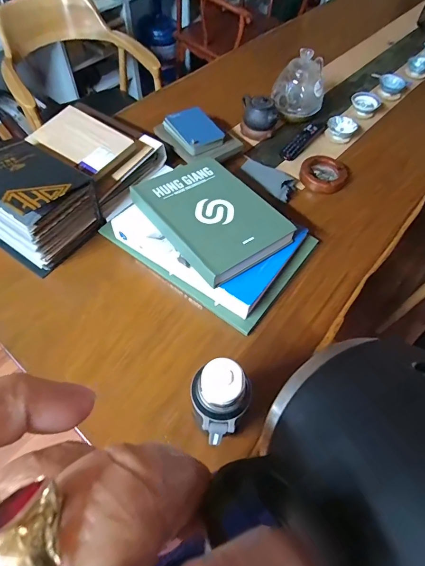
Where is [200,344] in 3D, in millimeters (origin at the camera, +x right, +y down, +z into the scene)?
(-22, 119, 673)

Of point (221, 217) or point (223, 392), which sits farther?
point (221, 217)

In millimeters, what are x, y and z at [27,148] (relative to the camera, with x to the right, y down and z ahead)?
(-385, -280, 732)

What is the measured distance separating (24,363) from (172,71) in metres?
2.109

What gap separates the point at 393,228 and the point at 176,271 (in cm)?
54.6

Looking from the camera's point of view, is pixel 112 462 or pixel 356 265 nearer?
pixel 112 462

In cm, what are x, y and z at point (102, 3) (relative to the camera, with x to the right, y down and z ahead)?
(-52.1, -133.0, 166.9)

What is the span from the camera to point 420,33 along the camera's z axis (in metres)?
1.298

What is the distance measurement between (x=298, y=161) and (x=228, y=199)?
321 millimetres

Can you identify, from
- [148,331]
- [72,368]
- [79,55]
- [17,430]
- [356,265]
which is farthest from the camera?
[79,55]

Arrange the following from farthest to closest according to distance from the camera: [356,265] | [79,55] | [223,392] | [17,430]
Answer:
1. [79,55]
2. [356,265]
3. [223,392]
4. [17,430]

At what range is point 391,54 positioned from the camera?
4.277 ft

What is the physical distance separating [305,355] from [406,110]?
140.8 cm

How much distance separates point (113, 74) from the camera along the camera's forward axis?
1941 millimetres

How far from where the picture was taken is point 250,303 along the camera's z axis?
2.145 feet

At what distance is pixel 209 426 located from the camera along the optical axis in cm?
45.7

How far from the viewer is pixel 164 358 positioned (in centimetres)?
66.2

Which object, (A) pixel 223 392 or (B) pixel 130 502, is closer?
(B) pixel 130 502

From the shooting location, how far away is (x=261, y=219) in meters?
0.725

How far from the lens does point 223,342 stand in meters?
0.671

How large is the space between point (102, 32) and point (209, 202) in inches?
45.19

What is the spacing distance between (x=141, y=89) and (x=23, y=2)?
765mm

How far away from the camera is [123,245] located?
0.771 m
